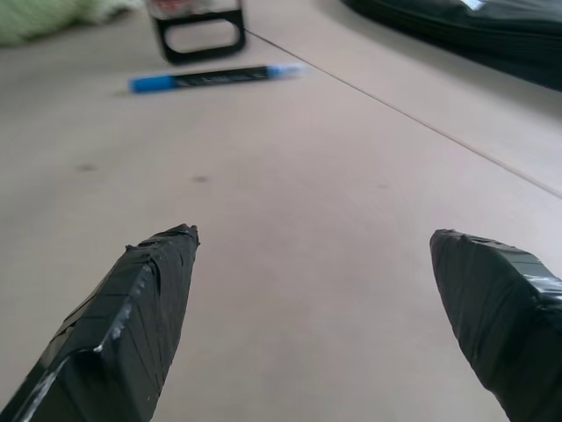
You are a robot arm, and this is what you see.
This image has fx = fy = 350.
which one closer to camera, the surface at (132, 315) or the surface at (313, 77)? Going with the surface at (132, 315).
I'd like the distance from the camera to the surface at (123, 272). 0.068 meters.
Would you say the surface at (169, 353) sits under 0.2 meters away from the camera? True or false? true
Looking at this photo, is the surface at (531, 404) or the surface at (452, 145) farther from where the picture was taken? the surface at (452, 145)
